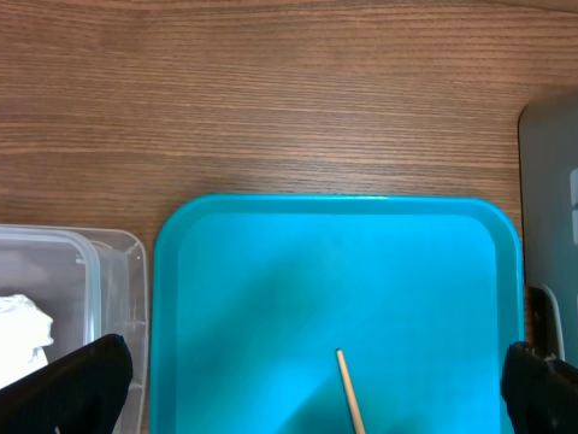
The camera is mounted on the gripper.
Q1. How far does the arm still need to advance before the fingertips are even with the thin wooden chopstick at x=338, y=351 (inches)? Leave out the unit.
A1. 6.6

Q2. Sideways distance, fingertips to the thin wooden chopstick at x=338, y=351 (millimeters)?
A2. 18 to the right

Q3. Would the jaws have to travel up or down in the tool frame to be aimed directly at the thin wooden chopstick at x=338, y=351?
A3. down

